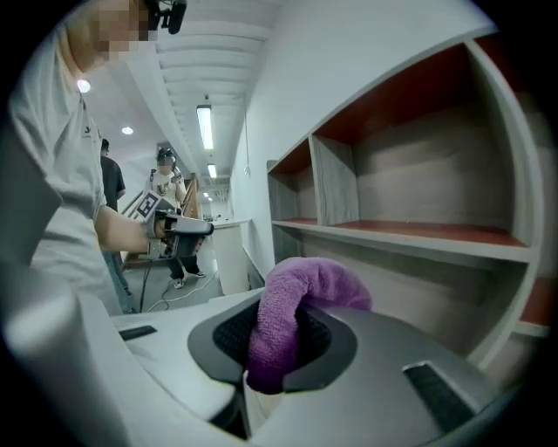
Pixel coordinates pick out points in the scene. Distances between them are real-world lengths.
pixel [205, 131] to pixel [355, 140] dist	2.33 m
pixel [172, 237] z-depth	0.26 m
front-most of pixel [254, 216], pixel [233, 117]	pixel [254, 216]
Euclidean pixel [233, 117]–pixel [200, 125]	0.63 m
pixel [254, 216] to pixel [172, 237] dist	1.20 m
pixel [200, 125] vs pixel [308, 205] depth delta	0.99 m
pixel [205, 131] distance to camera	1.70 m
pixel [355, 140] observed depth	0.27 m
